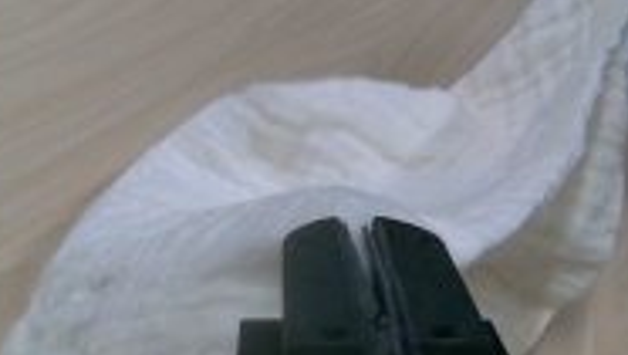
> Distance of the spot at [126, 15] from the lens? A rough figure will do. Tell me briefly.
About 385 millimetres.
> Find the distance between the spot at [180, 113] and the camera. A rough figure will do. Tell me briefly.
Looks like 331 millimetres.
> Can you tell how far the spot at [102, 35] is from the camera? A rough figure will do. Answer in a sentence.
Its depth is about 365 millimetres.
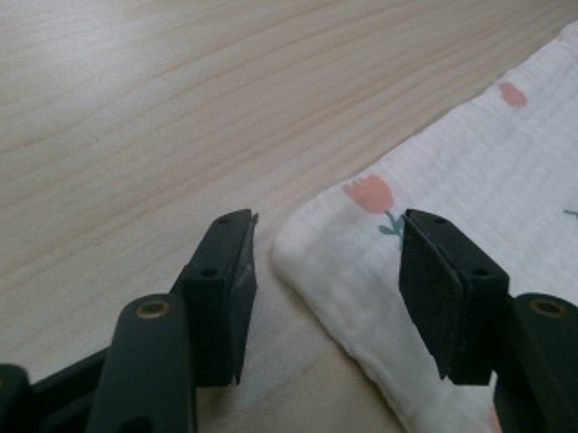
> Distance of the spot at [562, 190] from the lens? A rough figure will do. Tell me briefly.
About 157 millimetres.
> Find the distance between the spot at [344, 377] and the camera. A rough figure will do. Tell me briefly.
Looks like 103 millimetres.
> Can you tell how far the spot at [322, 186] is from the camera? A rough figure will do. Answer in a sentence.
Its depth is about 133 millimetres.
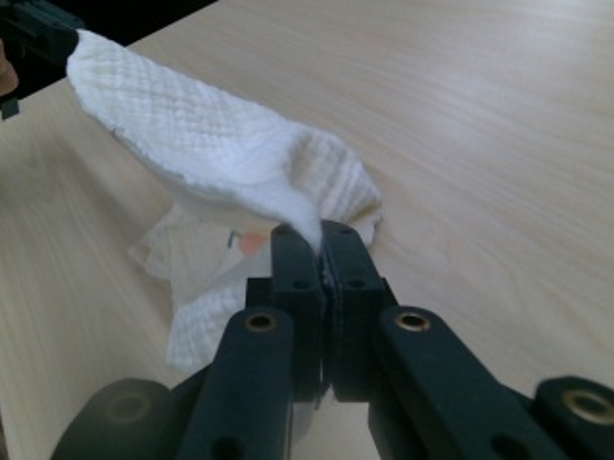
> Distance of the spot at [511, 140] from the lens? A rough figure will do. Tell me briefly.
About 290 millimetres.
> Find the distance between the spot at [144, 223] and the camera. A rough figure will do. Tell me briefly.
Looks like 295 millimetres.
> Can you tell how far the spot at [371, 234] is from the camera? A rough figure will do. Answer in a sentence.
Its depth is about 249 millimetres.
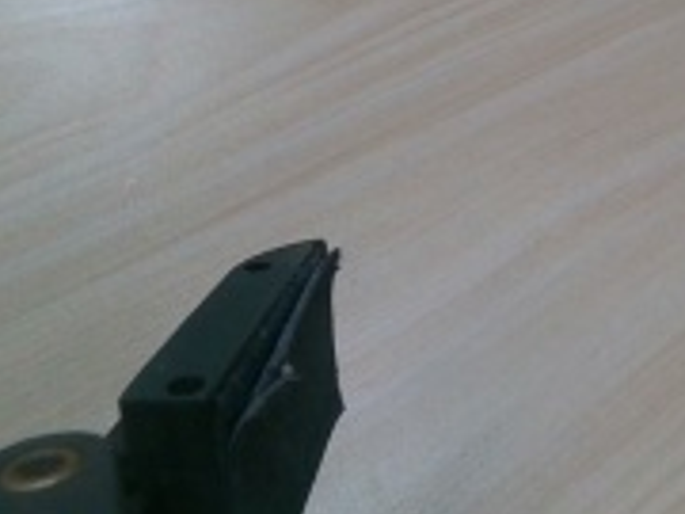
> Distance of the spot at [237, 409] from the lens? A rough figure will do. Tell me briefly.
About 75 millimetres.
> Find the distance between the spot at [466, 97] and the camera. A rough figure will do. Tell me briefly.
Looks like 225 millimetres.
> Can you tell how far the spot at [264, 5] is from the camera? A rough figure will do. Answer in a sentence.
Its depth is about 238 millimetres.
